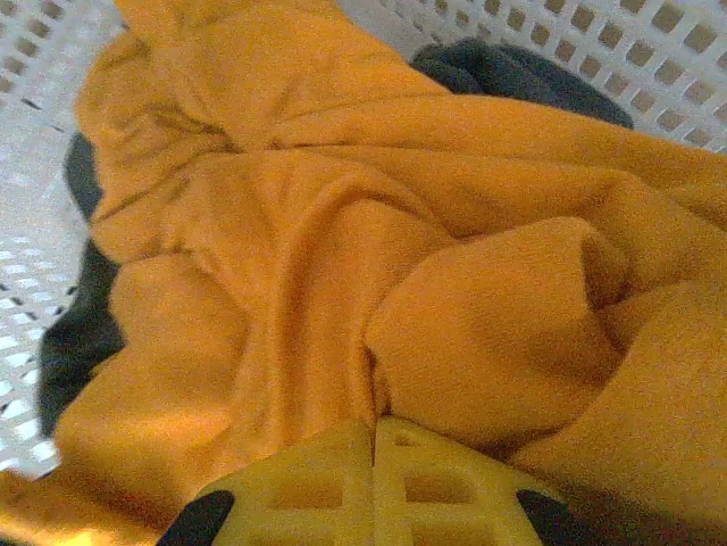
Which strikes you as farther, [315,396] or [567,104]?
[567,104]

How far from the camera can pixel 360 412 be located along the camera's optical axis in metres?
0.089

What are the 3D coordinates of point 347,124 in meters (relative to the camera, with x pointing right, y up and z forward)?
(-0.005, 0.043, 0.127)

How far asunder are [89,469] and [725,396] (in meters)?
0.154

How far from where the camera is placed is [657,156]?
0.311ft

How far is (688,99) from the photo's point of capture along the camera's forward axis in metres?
0.132

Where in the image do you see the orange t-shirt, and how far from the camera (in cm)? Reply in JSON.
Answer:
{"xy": [341, 250], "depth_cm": 10.4}

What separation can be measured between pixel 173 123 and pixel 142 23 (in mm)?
48

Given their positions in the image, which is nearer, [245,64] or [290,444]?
[290,444]

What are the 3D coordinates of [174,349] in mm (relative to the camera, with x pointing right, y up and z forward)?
(-60, -23, 142)

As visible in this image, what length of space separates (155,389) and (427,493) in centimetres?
9.6

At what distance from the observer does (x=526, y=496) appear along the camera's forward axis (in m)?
0.061

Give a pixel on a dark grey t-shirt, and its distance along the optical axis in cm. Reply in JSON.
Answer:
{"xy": [517, 68], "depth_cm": 14.3}

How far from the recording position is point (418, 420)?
0.084m

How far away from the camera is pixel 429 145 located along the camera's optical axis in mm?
119

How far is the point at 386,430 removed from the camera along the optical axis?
82 mm

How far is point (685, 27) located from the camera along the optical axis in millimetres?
121

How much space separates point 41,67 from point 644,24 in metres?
0.264

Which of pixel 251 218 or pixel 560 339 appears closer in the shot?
pixel 560 339
